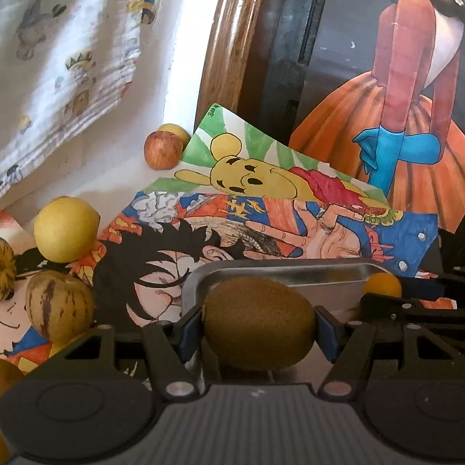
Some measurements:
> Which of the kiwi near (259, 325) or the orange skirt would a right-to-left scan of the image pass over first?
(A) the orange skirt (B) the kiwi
(A) the orange skirt
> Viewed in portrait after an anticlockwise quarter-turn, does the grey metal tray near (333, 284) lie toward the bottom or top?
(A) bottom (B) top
(B) top
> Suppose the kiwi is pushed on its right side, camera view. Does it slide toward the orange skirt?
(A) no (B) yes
(A) no
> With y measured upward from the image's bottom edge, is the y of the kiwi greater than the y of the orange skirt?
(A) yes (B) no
(B) no
